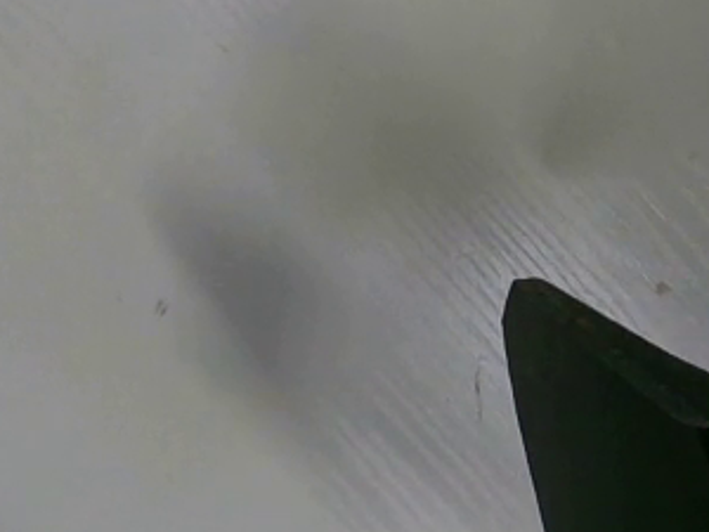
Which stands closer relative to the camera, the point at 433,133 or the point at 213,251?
the point at 433,133

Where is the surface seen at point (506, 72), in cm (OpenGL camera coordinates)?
(2.6, 3.3, -15.8)

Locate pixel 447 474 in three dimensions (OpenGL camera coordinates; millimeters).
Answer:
(20, -45, -211)

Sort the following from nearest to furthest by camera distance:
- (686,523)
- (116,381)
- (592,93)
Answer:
1. (686,523)
2. (592,93)
3. (116,381)

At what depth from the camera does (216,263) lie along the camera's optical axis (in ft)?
0.650

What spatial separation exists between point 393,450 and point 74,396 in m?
0.083

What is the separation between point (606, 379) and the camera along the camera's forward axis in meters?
0.109

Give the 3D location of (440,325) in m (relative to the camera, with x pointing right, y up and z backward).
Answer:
(0.017, -0.011, -0.190)

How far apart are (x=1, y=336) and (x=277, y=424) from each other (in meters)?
0.075

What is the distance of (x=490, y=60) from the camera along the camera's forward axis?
0.158m

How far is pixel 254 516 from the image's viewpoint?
0.238 meters

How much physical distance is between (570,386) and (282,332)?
3.61 inches

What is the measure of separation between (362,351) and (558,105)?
6.9 centimetres

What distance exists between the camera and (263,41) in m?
0.167

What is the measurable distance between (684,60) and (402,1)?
0.152 ft

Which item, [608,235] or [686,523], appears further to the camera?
[608,235]

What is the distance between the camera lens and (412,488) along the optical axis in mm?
216

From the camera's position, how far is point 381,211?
180 mm

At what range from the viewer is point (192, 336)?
0.693 feet

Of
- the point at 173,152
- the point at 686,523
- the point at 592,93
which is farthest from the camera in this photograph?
the point at 173,152

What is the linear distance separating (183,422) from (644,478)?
0.147 meters

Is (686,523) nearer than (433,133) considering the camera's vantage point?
Yes

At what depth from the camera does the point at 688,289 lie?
0.561 ft
